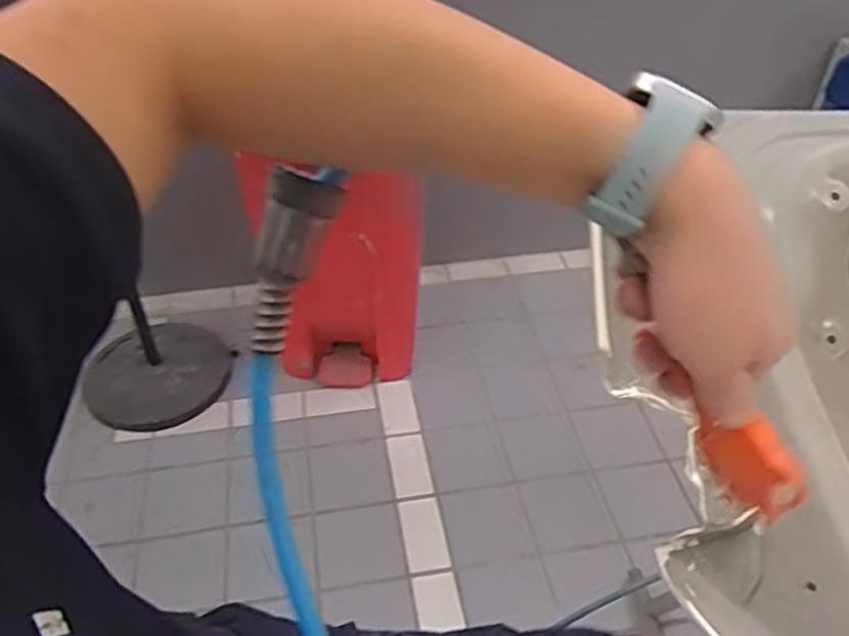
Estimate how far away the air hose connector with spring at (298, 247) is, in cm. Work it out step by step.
Endpoints: (311, 171), (270, 355)
Real size ~ 10.1 cm
Size in pixels = sqrt((311 - 270)**2 + (355 - 171)**2) = 189 px
Focal length ~ 730 px
Depth = focal length * real size / size in pixels = 730 * 10.1 / 189 = 39.0 cm
